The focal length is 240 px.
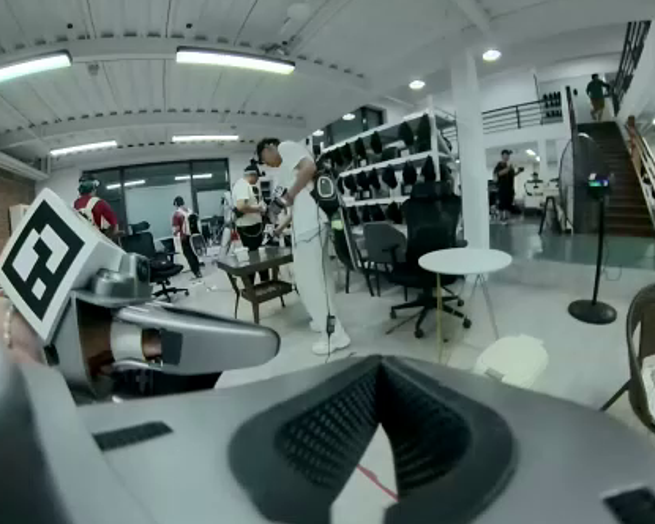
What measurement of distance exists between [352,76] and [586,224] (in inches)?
169.29

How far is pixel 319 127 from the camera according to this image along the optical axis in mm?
4313

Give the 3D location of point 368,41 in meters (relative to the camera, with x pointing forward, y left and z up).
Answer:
(2.055, -0.332, 2.505)

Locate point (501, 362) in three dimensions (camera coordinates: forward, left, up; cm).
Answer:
(67.8, -59.6, -38.0)

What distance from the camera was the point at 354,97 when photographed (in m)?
3.321

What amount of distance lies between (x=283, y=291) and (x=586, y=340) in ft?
7.737

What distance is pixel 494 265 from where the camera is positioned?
0.906m

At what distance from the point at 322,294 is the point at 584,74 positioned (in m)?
10.361

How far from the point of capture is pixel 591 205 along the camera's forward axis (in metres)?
2.212

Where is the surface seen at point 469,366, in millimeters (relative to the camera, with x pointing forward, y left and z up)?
(1188, -802, -645)

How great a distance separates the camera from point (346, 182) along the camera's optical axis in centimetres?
297.8

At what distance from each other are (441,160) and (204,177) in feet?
17.464

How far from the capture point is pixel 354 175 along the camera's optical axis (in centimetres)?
283.4

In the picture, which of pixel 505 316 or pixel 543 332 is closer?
pixel 543 332

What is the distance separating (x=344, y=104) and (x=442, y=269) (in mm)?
3720

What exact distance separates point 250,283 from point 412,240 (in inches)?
54.19

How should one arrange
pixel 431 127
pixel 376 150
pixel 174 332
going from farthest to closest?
pixel 376 150
pixel 431 127
pixel 174 332

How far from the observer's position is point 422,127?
1911 mm

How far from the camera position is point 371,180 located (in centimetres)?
261.5

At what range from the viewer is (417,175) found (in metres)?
2.189

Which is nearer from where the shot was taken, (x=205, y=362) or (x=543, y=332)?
(x=205, y=362)

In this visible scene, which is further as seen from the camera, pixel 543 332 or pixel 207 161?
pixel 207 161

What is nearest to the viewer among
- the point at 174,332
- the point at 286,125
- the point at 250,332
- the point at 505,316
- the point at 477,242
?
the point at 174,332
